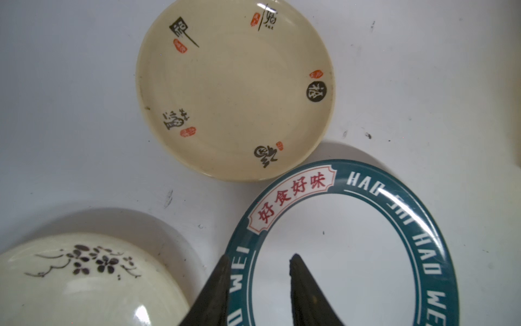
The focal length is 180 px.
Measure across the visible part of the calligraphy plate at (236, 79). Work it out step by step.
Physical size ≈ 15.0 cm
Edges: (136, 90), (335, 90)
Apparent size = 335 − 136 = 199 px
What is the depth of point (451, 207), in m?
0.17
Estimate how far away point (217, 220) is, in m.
0.14
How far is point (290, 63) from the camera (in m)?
0.16
